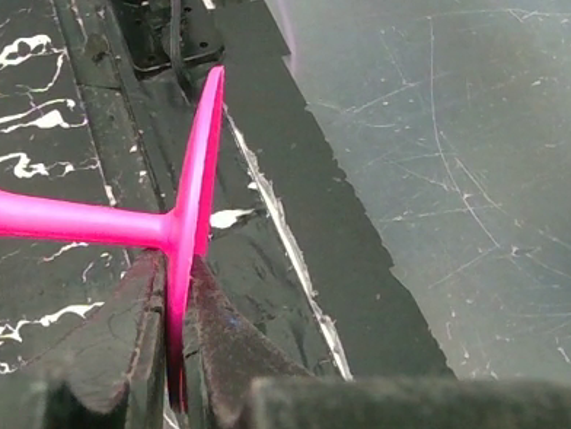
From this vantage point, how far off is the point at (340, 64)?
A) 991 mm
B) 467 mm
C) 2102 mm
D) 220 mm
B
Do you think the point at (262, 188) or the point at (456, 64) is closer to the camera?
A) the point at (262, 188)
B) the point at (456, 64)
A
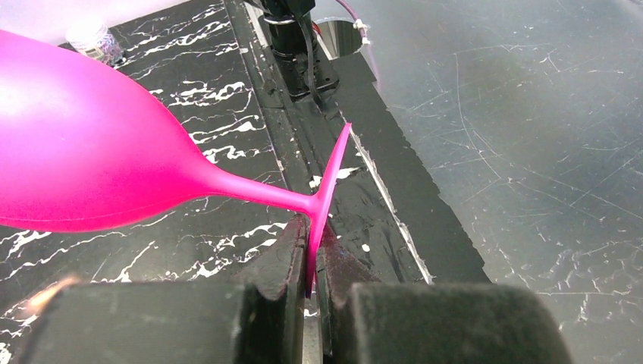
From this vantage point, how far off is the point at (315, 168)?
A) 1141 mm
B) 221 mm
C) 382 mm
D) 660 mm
C
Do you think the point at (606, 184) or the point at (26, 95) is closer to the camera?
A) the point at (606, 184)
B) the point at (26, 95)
B
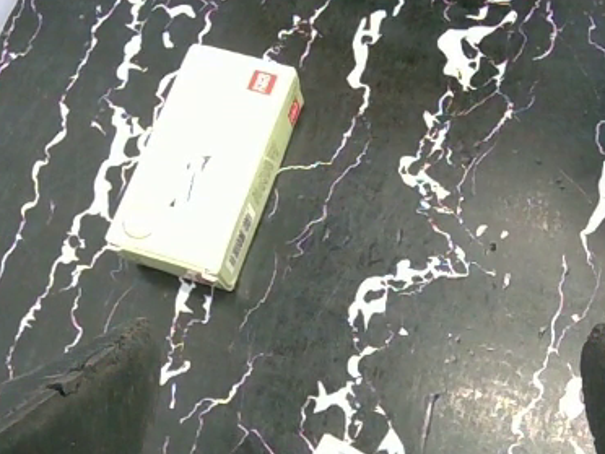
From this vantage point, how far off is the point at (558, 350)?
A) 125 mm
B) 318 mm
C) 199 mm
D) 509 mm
B
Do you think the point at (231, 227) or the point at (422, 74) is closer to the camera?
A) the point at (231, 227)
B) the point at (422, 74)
A
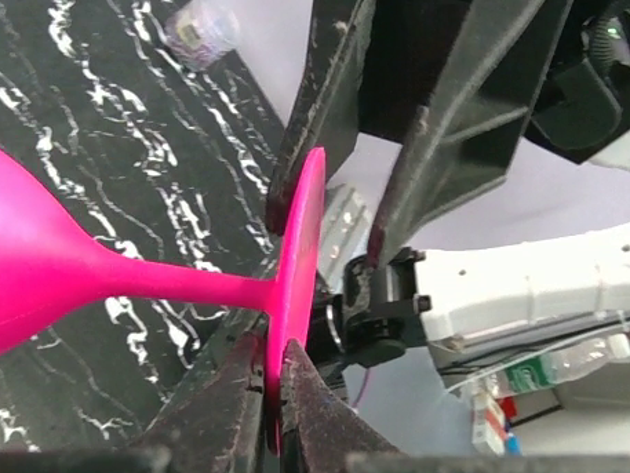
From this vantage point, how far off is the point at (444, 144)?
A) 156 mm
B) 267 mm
A
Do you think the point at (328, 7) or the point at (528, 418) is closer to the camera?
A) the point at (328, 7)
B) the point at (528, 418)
A
